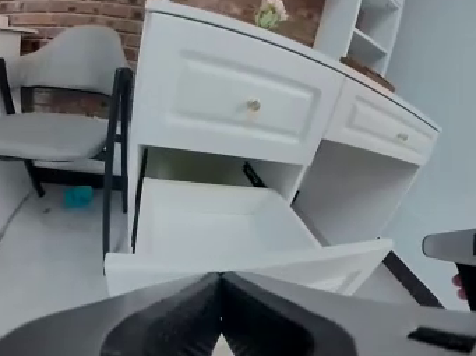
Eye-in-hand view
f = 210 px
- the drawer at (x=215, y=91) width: 21.3 cm
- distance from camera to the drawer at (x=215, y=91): 34.9 cm
